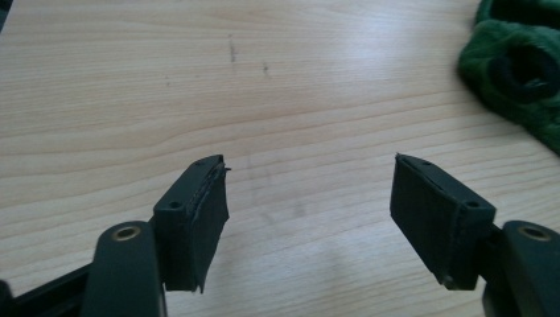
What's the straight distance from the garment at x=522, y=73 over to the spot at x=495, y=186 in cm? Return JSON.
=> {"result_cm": 6.8}
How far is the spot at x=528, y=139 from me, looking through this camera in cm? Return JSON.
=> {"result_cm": 18.1}
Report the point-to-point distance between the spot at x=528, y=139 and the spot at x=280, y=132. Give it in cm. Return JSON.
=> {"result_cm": 15.8}
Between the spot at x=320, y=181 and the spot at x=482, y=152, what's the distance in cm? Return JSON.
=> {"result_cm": 10.4}
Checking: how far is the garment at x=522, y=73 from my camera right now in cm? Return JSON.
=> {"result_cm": 16.5}
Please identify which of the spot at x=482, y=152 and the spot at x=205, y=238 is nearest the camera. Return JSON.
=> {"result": "spot at x=205, y=238"}
